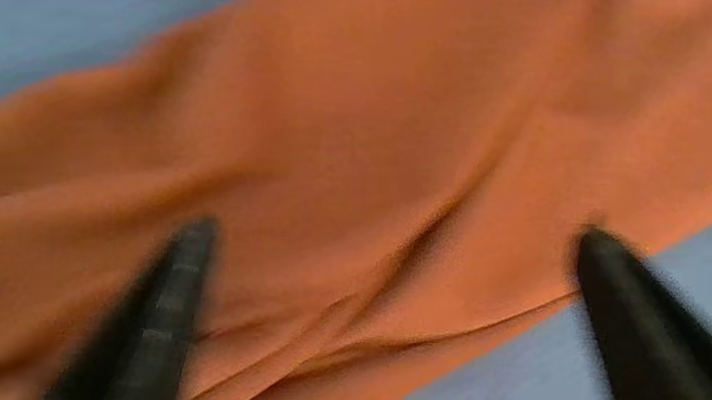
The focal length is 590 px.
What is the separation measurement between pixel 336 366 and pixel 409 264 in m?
0.050

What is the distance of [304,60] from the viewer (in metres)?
0.224

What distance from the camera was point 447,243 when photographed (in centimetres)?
23.1

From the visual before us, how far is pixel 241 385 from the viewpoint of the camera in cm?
21.1

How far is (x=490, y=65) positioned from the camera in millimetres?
248

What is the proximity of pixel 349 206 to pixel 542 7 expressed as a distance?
0.126m

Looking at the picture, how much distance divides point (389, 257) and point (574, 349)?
147 millimetres

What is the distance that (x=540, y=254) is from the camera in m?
0.252

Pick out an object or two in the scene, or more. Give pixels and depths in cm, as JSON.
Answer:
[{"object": "brown cloth", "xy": [401, 105], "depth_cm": 23.4}]

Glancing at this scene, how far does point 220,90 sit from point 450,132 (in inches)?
3.50

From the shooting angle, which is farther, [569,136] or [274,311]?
[569,136]

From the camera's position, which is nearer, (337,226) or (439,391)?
(337,226)

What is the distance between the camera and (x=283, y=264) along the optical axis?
0.211 metres

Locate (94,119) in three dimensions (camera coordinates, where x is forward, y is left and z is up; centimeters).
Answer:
(20.5, 9.1, 2.8)

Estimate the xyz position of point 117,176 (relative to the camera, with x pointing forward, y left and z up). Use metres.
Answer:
(0.208, 0.086, 0.008)

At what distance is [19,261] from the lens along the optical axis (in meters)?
0.194

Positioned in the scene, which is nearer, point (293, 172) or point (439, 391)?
point (293, 172)

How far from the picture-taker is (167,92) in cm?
21.5
